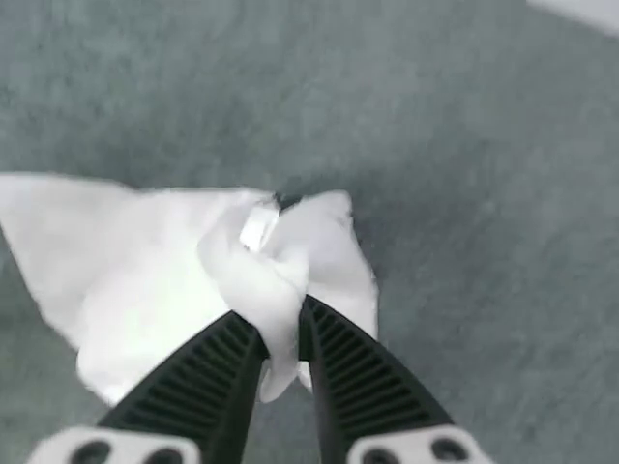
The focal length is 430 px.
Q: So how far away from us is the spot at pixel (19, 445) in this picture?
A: Around 27.3 cm
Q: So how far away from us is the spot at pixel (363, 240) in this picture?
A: Around 32.8 cm
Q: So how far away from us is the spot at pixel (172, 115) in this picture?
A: Around 31.5 cm
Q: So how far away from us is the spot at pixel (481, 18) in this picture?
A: Around 37.0 cm
